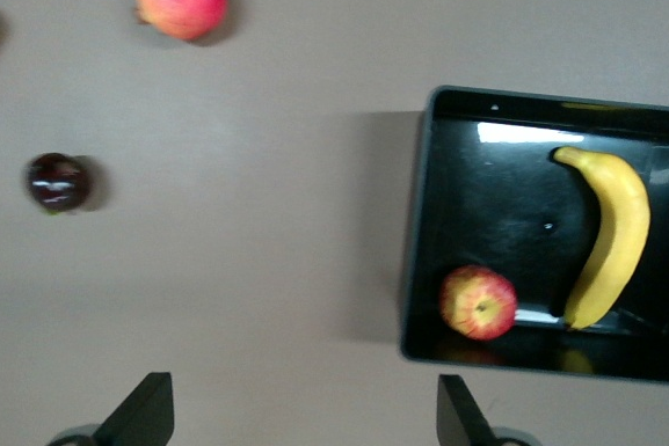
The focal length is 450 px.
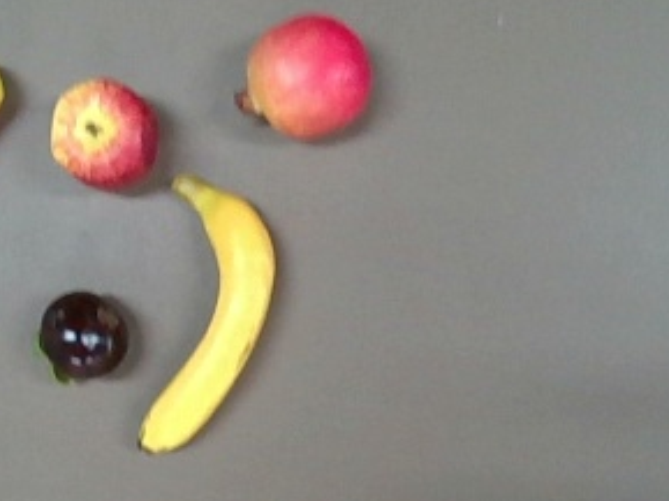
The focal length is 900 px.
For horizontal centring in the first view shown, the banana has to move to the left.
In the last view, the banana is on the left.
